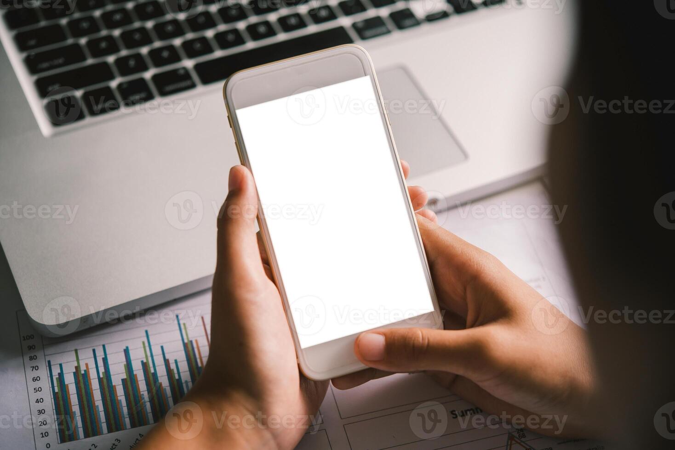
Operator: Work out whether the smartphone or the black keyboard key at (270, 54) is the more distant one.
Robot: I'd go with the black keyboard key.
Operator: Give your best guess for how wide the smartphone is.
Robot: Looks like 0.068 m.
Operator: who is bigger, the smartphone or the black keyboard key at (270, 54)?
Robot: The smartphone, I'd say.
